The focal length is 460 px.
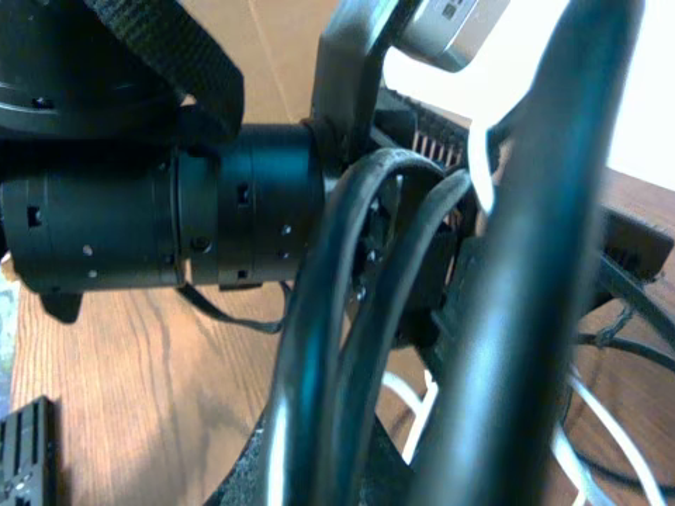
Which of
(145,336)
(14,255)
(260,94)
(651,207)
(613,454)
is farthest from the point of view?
(260,94)

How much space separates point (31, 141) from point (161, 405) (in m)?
0.433

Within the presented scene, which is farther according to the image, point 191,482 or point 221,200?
point 191,482

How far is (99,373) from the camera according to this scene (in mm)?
549

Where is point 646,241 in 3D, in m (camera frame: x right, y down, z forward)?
(0.095, -0.004, 0.147)

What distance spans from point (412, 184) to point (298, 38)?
80.6cm

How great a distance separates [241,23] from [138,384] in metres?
0.617

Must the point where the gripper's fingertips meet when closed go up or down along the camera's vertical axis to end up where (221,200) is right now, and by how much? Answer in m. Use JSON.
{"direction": "up", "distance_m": 0.050}

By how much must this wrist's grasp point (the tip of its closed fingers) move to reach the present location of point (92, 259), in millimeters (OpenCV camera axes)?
(-63, -32, 31)

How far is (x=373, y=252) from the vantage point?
0.470 feet

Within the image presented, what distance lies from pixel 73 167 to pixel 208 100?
4.3 cm

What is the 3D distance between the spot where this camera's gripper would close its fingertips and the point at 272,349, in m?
0.427

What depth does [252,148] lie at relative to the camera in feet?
0.453

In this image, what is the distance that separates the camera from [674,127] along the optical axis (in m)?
0.504

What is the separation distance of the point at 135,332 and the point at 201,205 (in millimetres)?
525

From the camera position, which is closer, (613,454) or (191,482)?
(613,454)

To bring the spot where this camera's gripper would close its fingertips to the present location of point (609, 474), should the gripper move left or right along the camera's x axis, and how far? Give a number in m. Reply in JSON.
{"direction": "right", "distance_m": 0.204}

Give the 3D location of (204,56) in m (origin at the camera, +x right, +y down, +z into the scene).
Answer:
(-0.034, -0.050, 0.114)

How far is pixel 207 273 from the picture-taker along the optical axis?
141mm

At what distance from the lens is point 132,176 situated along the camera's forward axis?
0.126 metres

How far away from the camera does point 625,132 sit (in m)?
0.554

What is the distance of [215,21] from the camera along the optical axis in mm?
762

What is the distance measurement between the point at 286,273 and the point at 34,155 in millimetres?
81

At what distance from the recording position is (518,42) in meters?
0.614

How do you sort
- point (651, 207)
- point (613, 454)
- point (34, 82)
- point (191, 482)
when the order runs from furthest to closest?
1. point (651, 207)
2. point (191, 482)
3. point (613, 454)
4. point (34, 82)

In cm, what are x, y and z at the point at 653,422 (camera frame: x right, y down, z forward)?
(24.0, 13.0, 36.5)

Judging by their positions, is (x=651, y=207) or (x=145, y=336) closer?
(x=651, y=207)
